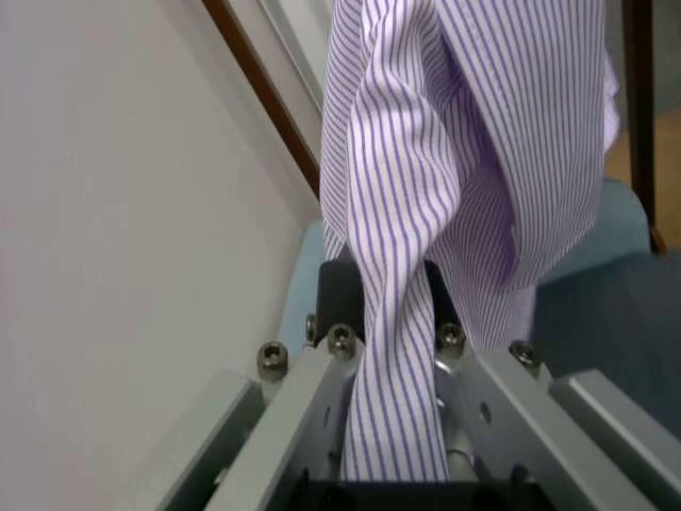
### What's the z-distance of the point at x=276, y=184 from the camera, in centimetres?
87.1 cm

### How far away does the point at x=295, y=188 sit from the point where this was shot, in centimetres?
94.9 cm

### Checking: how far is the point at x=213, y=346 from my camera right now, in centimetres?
57.1 cm

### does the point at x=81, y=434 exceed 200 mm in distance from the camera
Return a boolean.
True

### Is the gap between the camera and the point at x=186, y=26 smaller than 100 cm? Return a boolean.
True

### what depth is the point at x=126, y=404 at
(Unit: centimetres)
42.7 cm

